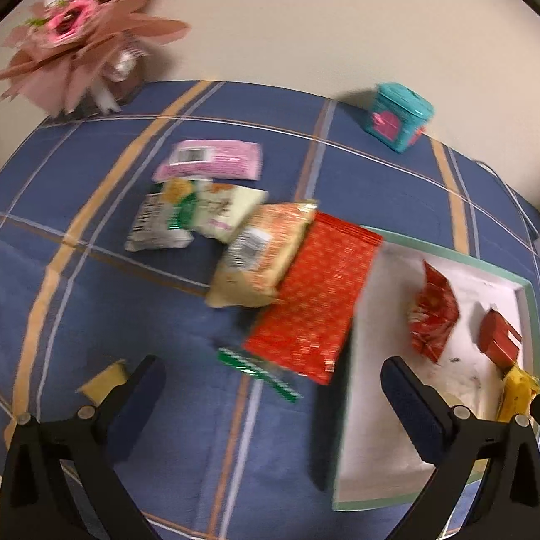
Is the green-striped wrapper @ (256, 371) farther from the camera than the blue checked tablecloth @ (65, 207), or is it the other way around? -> The blue checked tablecloth.
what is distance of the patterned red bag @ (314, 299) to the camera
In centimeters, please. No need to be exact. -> 18 cm.
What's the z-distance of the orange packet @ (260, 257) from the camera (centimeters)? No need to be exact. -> 18 cm.
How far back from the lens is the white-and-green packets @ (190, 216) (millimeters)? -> 203 mm.
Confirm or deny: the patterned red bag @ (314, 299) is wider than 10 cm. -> No.
